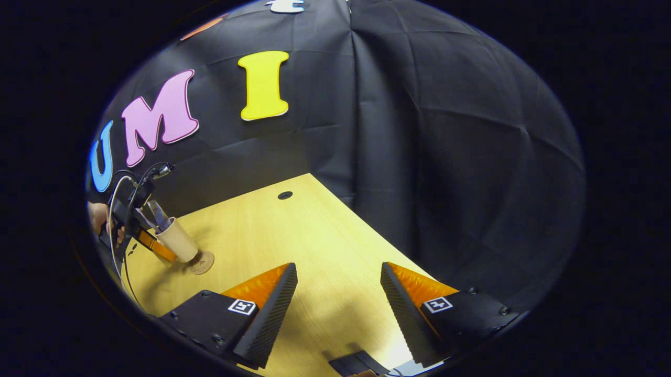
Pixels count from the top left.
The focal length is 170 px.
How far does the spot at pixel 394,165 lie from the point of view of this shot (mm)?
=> approx. 571 millimeters
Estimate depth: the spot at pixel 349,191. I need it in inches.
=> approx. 30.0 inches
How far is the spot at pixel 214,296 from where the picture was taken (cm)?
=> approx. 6.2 centimeters
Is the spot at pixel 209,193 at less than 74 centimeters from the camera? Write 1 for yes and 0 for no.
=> 1
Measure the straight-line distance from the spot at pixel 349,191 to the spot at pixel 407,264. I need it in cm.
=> approx. 53.5 centimeters
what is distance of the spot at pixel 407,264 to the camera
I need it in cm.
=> approx. 25.1 centimeters
